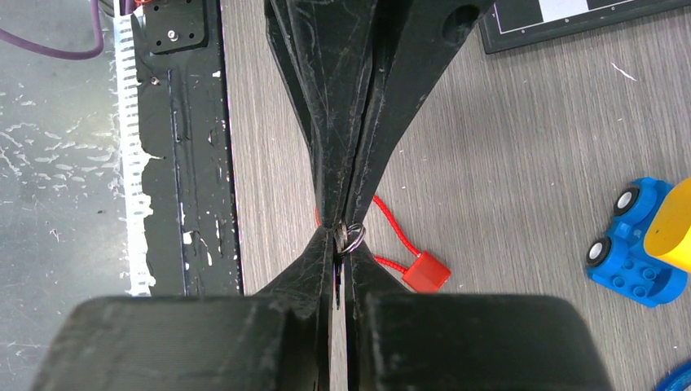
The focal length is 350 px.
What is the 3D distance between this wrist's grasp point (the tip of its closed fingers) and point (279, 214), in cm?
21.8

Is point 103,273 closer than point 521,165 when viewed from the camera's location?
No

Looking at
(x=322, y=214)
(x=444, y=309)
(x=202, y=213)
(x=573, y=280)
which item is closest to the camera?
(x=444, y=309)

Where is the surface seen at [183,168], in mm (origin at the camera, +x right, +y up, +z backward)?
(-176, 31, -377)

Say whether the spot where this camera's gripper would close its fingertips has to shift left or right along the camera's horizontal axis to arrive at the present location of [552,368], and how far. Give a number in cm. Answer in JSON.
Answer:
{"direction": "right", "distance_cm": 2.1}

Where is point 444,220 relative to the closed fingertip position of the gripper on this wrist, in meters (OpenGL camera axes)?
(0.093, -0.005, -0.178)

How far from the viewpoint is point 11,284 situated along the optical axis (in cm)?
40.9

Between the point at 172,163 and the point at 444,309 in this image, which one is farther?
the point at 172,163

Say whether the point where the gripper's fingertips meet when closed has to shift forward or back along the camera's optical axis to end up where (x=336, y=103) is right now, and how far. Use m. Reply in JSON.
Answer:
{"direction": "back", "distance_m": 0.062}

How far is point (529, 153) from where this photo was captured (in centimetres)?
31.7

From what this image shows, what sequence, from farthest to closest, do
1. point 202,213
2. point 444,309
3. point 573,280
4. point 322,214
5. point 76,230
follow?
1. point 76,230
2. point 202,213
3. point 573,280
4. point 322,214
5. point 444,309

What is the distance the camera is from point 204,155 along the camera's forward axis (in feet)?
1.23

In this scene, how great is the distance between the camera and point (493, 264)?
0.32m

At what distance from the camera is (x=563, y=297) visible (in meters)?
0.31

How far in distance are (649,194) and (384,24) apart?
300 millimetres

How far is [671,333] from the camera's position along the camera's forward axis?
29.1cm

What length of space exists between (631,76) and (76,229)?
22.90 inches

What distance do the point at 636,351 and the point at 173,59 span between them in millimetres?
526

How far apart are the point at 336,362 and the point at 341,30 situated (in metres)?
0.33

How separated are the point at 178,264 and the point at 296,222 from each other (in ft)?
0.45

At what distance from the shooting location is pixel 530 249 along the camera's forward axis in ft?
1.03

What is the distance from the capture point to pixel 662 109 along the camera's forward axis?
299 mm

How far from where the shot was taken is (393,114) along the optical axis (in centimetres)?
9.3

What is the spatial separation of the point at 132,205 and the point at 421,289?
1.048ft

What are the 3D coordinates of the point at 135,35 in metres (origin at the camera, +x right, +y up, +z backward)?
(-0.240, 0.183, -0.395)

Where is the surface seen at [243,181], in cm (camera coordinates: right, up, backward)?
(-10.9, 1.6, -36.6)

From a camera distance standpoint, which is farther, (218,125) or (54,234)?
(54,234)
